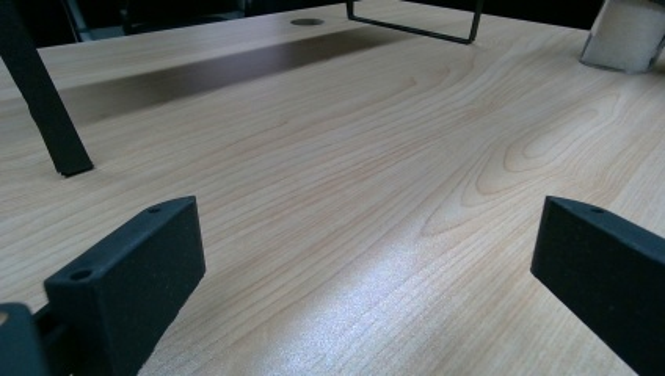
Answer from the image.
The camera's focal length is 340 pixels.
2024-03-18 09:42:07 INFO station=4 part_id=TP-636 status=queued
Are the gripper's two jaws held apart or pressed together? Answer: The two jaws are held apart, with a wide gap between them.
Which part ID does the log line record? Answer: TP-636
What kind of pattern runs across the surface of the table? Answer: The table has a wood-grain pattern of fine, curving lines.
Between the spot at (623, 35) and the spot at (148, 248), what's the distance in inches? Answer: Approximately 24.0 inches.
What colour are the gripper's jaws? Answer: The gripper's jaws are black.
